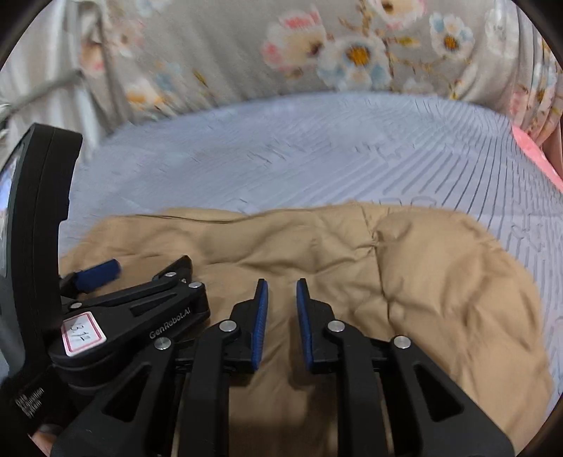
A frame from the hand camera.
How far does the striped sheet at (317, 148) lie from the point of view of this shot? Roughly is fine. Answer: About 37 cm.
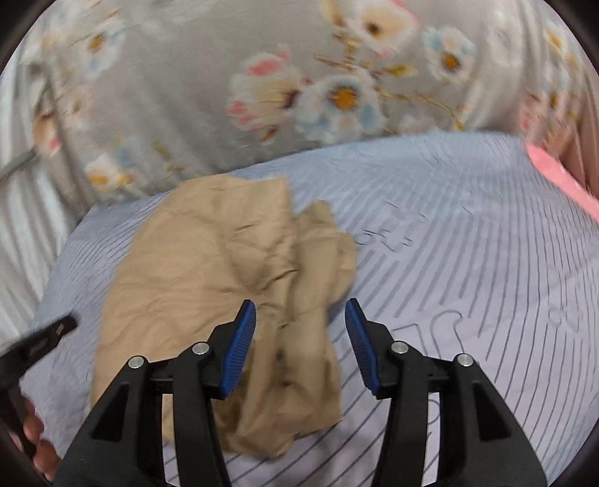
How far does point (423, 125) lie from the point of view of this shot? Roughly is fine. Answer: About 47 cm.
